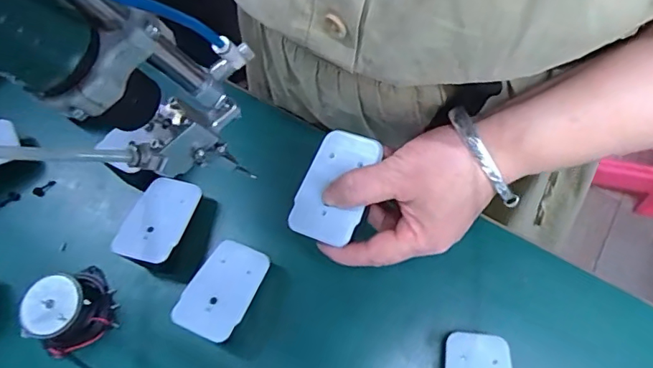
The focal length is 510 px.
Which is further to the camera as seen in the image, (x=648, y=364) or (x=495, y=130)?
(x=648, y=364)

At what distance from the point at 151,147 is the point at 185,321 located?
147 millimetres

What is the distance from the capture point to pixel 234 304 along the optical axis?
0.372 meters

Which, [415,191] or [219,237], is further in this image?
[219,237]

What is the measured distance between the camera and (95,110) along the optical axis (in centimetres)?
20.9

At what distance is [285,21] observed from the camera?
244 millimetres

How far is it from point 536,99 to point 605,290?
211mm

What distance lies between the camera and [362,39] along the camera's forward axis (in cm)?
22.5

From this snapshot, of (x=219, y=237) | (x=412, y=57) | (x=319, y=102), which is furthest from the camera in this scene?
(x=219, y=237)

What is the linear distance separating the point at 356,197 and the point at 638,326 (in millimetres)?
252

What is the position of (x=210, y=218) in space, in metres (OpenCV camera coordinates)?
(-0.095, 0.027, 0.435)

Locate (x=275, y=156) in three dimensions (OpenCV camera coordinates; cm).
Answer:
(-4.5, -2.6, 46.6)

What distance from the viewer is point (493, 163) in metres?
0.271

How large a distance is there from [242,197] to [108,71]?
253 mm

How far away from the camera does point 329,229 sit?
1.046ft

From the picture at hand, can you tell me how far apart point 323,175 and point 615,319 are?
251mm

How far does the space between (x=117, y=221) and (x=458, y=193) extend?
0.971 feet

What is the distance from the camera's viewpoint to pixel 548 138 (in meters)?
0.259

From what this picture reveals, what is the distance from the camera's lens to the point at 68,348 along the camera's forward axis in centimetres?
39.6

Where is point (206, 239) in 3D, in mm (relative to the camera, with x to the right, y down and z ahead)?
(-97, 45, 433)

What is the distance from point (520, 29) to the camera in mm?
183

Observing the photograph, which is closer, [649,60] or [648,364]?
[649,60]

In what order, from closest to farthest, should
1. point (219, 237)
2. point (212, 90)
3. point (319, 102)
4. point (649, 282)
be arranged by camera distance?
point (212, 90) < point (319, 102) < point (219, 237) < point (649, 282)
